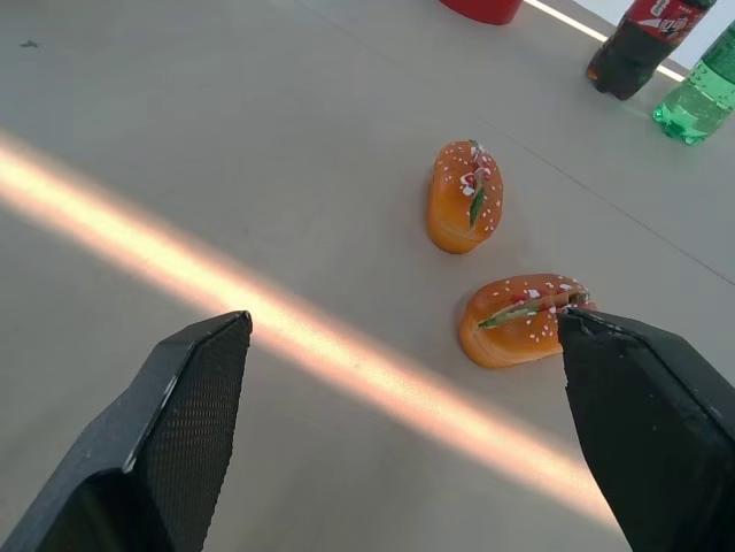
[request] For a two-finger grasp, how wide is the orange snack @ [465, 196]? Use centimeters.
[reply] 4.1 centimeters
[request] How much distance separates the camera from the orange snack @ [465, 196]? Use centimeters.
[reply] 25.0 centimeters
